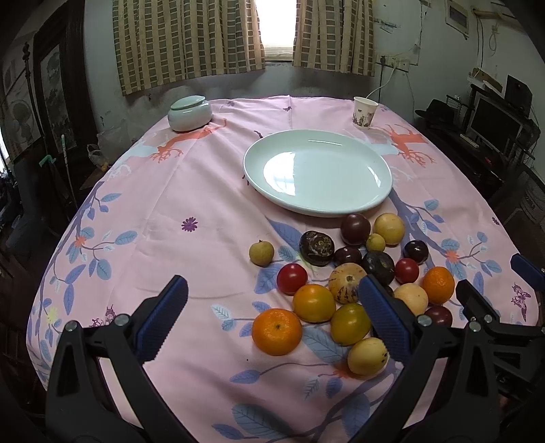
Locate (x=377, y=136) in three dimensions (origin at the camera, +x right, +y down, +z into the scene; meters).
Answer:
(0.279, -0.212, 0.478)

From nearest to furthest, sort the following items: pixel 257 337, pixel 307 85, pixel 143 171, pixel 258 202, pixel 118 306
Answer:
1. pixel 257 337
2. pixel 118 306
3. pixel 258 202
4. pixel 143 171
5. pixel 307 85

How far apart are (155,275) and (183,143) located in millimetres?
366

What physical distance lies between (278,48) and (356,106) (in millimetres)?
814

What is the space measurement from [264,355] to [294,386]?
0.043 meters

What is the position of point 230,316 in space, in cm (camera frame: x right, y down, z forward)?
(-4.2, 10.2, 19.4)

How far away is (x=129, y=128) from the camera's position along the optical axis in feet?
3.749

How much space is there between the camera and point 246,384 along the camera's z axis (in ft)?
0.451

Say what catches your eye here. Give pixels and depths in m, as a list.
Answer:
- big orange [277,331]: 0.155 m
- tabletop [163,211]: 0.303 m
- white plate [318,172]: 0.357 m

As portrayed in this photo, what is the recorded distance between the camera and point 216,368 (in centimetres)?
15.0

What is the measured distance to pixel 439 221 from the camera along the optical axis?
270mm

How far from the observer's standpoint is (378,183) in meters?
0.320

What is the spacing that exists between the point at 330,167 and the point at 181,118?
0.431 metres

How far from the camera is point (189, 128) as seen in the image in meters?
0.532

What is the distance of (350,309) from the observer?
164 mm

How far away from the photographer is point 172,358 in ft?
0.501

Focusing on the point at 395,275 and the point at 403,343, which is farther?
the point at 395,275

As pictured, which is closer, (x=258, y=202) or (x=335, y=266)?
(x=335, y=266)
